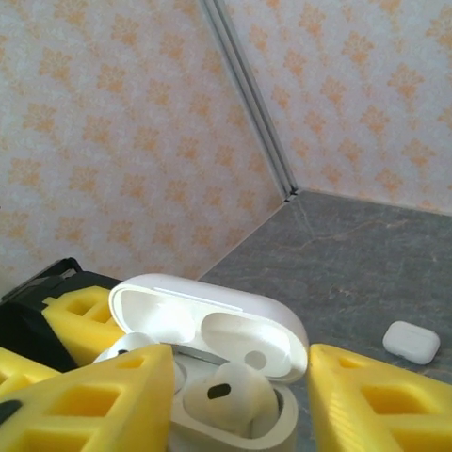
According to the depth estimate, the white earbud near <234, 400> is 0.08m from the camera.
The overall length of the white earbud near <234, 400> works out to 0.02m.
